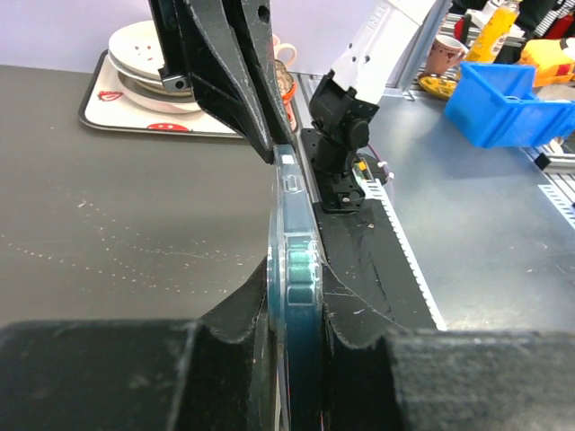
> Estimate the distance from the camera to the spot at pixel (125, 79). Report lengths in cm. A rough figure will do. Answer in JSON.
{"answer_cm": 59}
> I want to know how far the spot at pixel (478, 143) is from the camera. Report lengths in cm. A rough figure will do. Answer in JSON.
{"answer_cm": 72}
> Which of these two is further from the camera: the spot at pixel (254, 169), the spot at pixel (262, 349)? Answer in JSON.
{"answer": "spot at pixel (254, 169)"}
> Camera-wise, the spot at pixel (192, 189) or the spot at pixel (274, 314), which is closer? Answer in JSON.
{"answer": "spot at pixel (274, 314)"}
> How far off is the spot at pixel (274, 314) from the spot at pixel (125, 79)? Report lengths in cm. A rough figure will do. Answer in JSON.
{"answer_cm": 63}
